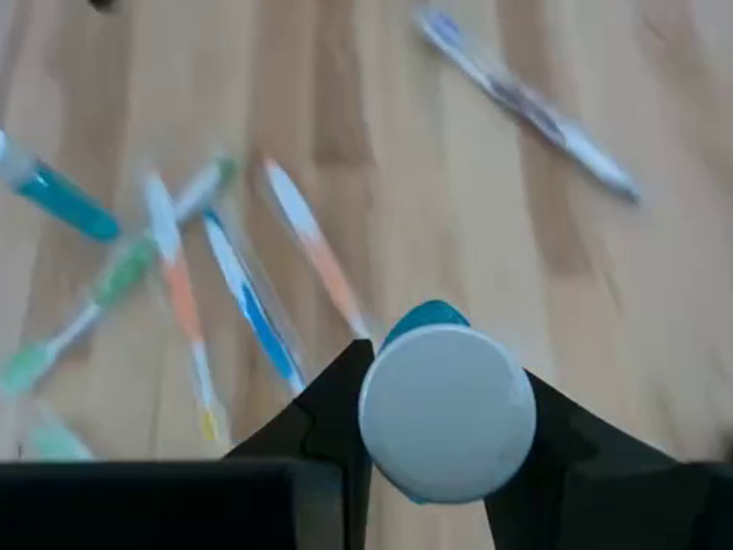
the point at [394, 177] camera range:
31.1 centimeters
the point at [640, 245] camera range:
28.3 centimeters
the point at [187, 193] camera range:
31.5 centimeters
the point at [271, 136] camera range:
32.9 centimeters
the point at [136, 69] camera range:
35.7 centimeters
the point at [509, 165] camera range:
30.7 centimeters
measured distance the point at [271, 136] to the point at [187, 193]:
6.5 centimeters
